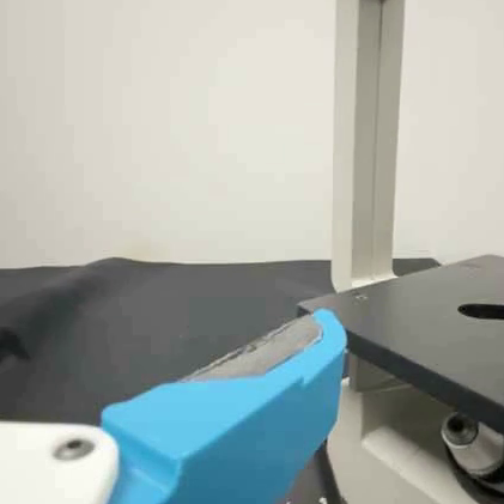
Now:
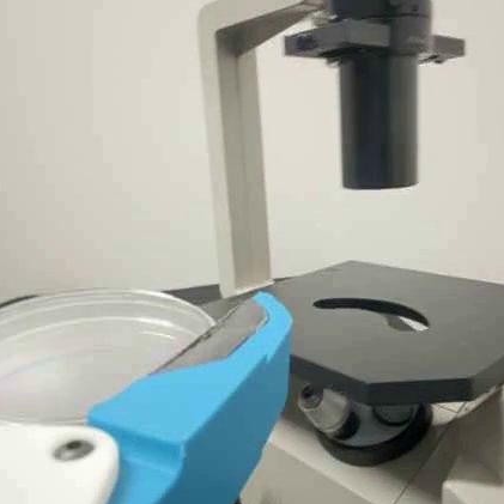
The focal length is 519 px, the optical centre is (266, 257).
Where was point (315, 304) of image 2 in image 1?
[461, 309]
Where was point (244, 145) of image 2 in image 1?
[378, 110]
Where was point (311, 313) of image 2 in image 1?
[458, 321]
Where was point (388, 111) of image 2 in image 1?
out of view
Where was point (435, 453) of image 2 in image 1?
out of view
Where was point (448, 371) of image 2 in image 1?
out of view
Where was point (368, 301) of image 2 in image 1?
out of view
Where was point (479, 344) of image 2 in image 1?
out of view
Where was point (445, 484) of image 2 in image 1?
out of view
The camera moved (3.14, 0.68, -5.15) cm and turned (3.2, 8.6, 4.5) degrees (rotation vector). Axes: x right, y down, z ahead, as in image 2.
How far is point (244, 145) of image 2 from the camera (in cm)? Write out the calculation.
Same point in image 1: (378, 110)
Lens distortion: small
Without the rotation = (378, 110) rotated by (-3.2, -8.6, -4.5) degrees = (287, 138)
Disparity in x = 287 - 244 = 43 px
Pixels from centre = 287 - 266 = 21 px
Depth = (focal length * move right - pixels from centre * move ahead) / disparity = (519 * 3.14 - 21 * (-5.15)) / 43 = (1629.66 - (-108.15)) / 43 = 1737.81 / 43 = 40.4 cm
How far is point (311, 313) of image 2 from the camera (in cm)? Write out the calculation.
Same point in image 1: (458, 321)
Lens distortion: small
Without the rotation = (458, 321) rotated by (-3.2, -8.6, -4.5) degrees = (380, 335)
Disparity in x = 380 - 311 = 69 px
Pixels from centre = 380 - 266 = 114 px
Depth = (focal length * move right - pixels from centre * move ahead) / disparity = (519 * 3.14 - 114 * (-5.15)) / 69 = (1629.66 - (-587.1)) / 69 = 2216.76 / 69 = 32.1 cm
